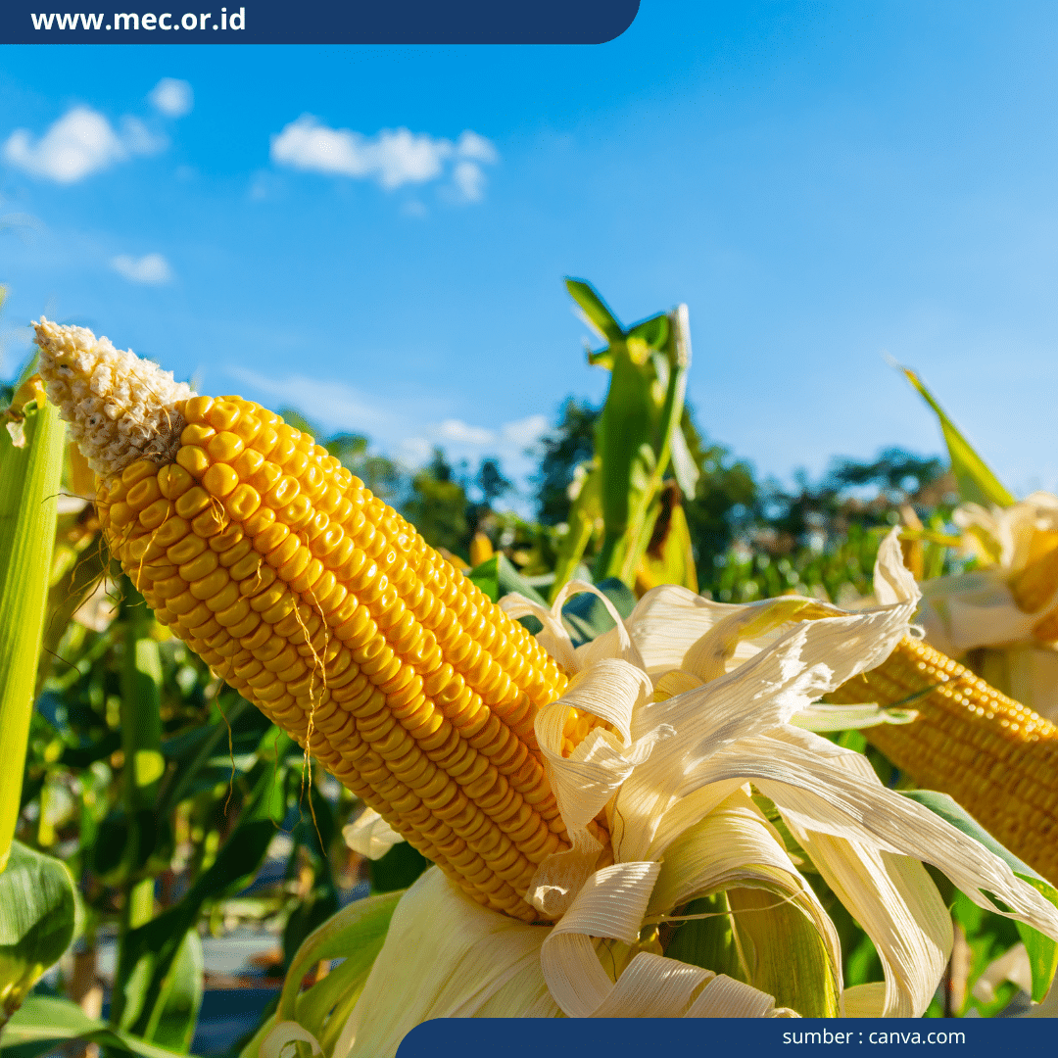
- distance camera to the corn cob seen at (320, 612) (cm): 24.7
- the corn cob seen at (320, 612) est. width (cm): 5.2
